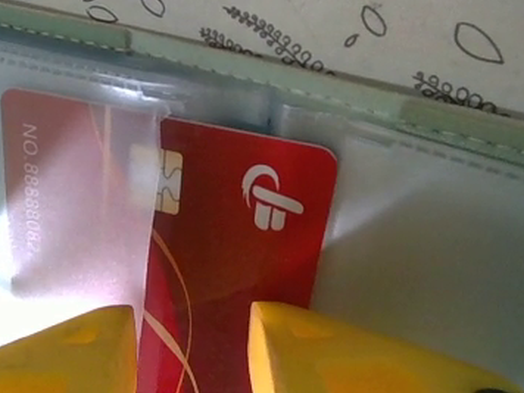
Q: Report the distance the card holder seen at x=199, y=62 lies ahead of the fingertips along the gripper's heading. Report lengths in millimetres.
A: Still 16mm.
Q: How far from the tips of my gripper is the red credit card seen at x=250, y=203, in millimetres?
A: It's 24mm.
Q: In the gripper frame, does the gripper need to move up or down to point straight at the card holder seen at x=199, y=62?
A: The gripper should go up.
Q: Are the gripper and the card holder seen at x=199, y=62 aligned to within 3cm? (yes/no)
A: No
